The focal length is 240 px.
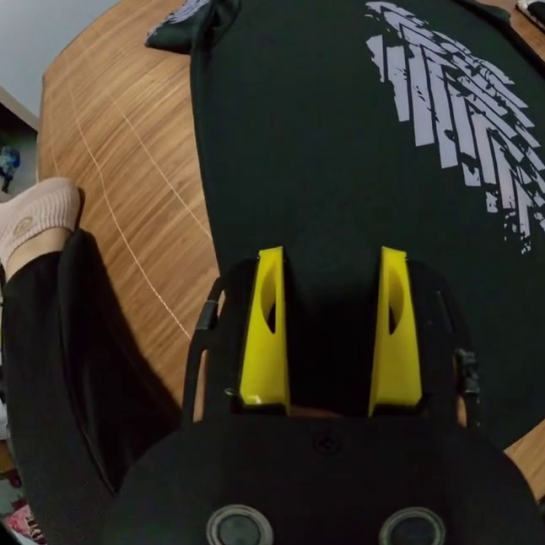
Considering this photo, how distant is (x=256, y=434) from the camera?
52 mm

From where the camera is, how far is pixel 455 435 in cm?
3.9

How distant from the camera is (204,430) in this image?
0.05 meters

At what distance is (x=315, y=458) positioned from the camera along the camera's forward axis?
4.5 centimetres

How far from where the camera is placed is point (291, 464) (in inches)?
1.75

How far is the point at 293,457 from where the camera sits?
4.6 centimetres

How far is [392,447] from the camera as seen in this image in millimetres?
42
